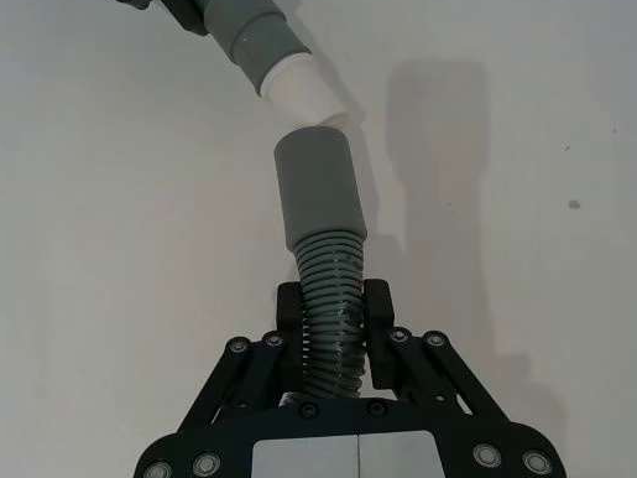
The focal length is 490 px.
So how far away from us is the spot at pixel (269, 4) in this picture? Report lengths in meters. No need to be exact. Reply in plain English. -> The z-distance from the camera to the spot at pixel (269, 4) is 0.18 m.
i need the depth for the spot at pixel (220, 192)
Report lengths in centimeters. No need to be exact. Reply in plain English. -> From the lens, the spot at pixel (220, 192) is about 22 cm away.
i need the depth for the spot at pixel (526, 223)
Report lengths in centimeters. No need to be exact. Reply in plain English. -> The distance between the lens and the spot at pixel (526, 223) is 22 cm.
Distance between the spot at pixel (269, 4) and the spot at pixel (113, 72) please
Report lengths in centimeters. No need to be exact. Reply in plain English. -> Measured point to point, the spot at pixel (269, 4) and the spot at pixel (113, 72) are 10 cm apart.
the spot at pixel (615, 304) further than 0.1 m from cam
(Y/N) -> Y
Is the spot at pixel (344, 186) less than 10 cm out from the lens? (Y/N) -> N
